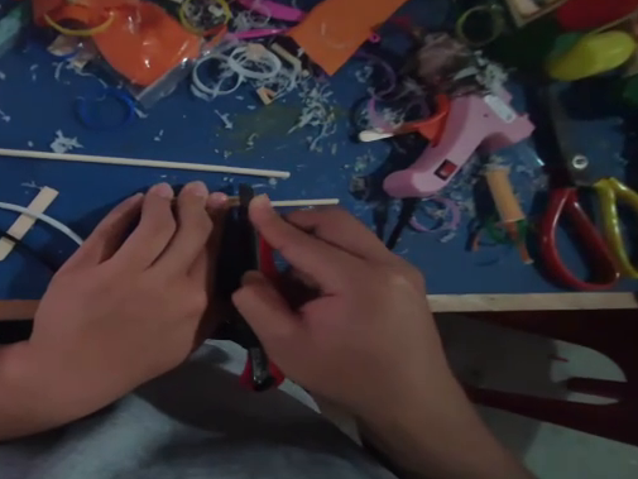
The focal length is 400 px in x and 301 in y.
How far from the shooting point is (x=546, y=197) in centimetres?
40.1

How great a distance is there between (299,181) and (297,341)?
0.143 metres

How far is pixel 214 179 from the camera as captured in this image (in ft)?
0.838

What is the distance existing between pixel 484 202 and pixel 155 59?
0.849 ft

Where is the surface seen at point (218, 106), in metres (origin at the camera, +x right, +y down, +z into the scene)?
(-0.060, -0.112, 0.263)

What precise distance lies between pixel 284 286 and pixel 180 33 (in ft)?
0.659

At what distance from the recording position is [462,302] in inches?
14.13

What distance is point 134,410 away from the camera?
22.0 cm

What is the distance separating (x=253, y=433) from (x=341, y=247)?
0.544 ft

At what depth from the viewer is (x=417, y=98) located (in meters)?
0.343

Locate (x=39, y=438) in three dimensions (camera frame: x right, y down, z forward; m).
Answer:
(-0.137, 0.143, 0.169)

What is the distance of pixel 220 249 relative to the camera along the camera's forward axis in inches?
9.65

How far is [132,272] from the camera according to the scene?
183 millimetres

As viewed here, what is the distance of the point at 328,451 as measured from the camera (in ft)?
0.818

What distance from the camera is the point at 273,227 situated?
0.749 ft

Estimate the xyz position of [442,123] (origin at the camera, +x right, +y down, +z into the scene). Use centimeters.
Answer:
(6.9, -9.7, 33.3)
